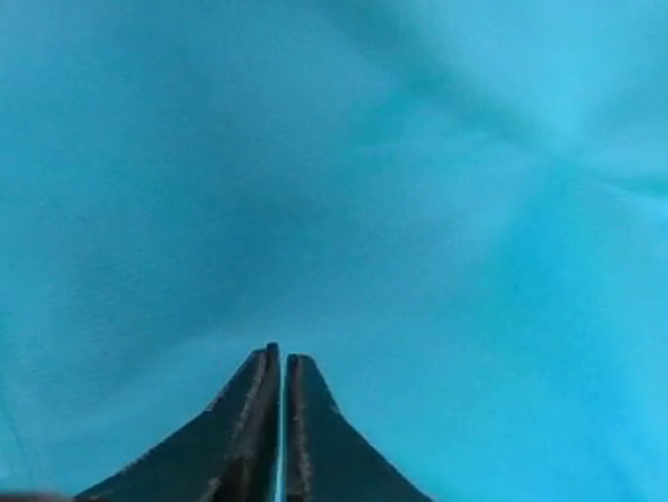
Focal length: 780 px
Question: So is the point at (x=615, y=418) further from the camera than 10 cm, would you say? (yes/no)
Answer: yes

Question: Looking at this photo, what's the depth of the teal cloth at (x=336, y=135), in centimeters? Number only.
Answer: 19.1

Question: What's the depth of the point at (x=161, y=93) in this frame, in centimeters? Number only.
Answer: 16.9

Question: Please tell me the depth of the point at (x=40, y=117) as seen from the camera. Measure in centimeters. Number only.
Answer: 16.1

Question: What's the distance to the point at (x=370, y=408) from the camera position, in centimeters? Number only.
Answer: 23.1

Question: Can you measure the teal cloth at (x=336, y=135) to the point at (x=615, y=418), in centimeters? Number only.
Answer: 15.9

